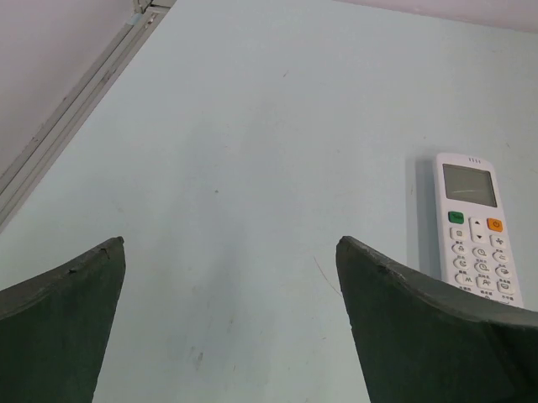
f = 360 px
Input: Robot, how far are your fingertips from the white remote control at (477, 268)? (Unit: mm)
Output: Approx. 185mm
